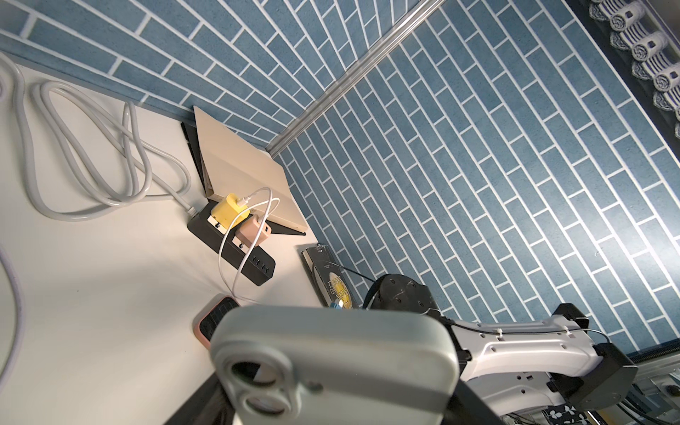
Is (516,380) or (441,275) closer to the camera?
(516,380)

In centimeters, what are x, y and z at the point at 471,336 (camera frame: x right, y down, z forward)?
(17.6, 12.8, 29.9)

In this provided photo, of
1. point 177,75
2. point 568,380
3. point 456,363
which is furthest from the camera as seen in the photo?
point 177,75

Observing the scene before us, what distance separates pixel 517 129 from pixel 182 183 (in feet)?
2.641

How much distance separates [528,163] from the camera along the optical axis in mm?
629

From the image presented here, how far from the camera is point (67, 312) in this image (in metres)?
0.219

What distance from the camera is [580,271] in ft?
2.007

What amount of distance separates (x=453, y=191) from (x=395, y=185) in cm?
16.6

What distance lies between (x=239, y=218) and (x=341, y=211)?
1.485 ft

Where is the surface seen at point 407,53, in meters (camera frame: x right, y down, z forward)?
(0.221, -0.481, 0.699)

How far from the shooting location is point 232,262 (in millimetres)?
410

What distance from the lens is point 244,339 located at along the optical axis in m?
0.063

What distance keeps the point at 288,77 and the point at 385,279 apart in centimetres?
56.9

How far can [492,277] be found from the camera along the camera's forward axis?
2.213 feet

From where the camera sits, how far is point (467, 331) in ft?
0.992

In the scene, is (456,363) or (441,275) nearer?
(456,363)

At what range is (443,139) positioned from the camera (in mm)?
688

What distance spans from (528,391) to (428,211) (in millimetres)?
458

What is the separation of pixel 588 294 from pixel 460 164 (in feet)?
1.465

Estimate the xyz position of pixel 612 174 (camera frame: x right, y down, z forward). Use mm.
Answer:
(684, -123, 580)

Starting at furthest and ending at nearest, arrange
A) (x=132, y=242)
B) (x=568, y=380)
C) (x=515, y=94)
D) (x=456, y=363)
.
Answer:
(x=515, y=94), (x=568, y=380), (x=132, y=242), (x=456, y=363)

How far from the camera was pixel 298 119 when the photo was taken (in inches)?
31.33

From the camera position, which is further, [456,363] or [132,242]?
[132,242]
